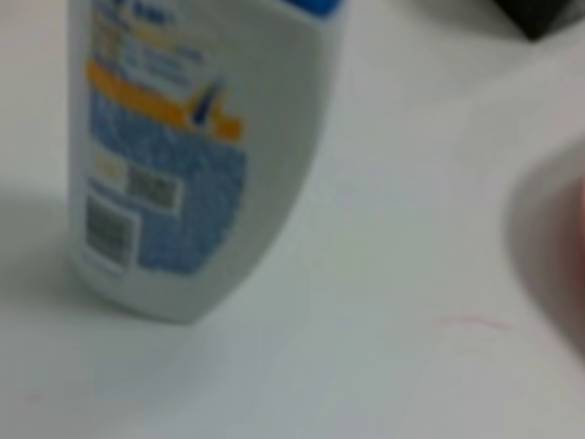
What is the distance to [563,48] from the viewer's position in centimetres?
35.4

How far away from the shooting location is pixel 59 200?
0.271 metres

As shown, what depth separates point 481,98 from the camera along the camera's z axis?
1.089 feet

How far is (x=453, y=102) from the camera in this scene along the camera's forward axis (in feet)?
1.074

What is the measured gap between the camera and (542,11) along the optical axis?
1.143 feet

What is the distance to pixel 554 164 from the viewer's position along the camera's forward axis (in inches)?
12.86

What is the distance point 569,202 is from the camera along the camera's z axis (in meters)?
0.320

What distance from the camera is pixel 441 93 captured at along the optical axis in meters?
0.328
